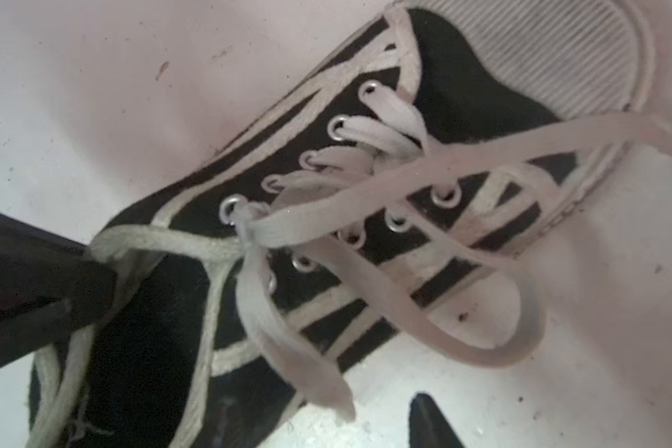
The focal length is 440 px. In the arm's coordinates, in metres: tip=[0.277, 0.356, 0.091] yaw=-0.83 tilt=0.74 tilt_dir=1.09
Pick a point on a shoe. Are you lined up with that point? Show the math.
Shoe: at (472, 112)
Going straight down, the gripper lands at: (395, 358)
Gap right in the picture ≈ 0.033 m
Gap up in the picture ≈ 0.079 m
Picture right, in the arm's axes = (cos(yaw), sin(yaw)) = (cos(-0.83), sin(-0.83)) = (0.675, -0.738)
Picture up, in the arm's axes = (-sin(yaw), cos(yaw)) = (0.738, 0.675)
Move = gap right × picture right + gap up × picture up = 0.033 × (0.675, -0.738) + 0.079 × (0.738, 0.675) = (0.081, 0.029) m
Target = tip + move = (0.277, 0.356) + (0.081, 0.029) = (0.358, 0.385) m
Length of the move = √(0.081² + 0.029²) = 0.086 m
Lined up (within 0.02 m)? 0.086 ≥ 0.02, so no
